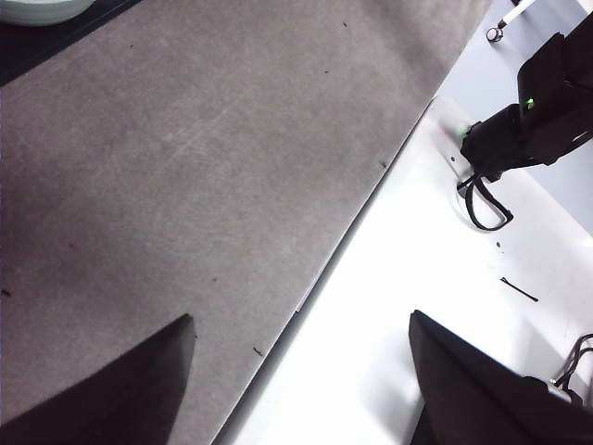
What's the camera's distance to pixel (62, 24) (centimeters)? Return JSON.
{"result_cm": 29.9}
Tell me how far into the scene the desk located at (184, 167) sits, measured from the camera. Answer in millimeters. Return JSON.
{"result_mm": 313}
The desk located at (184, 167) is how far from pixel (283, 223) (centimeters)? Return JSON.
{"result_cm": 8.8}
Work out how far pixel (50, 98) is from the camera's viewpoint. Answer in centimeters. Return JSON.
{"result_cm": 28.2}
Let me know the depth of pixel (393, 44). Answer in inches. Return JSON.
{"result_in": 18.8}
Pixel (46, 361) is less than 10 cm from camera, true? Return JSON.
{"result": false}
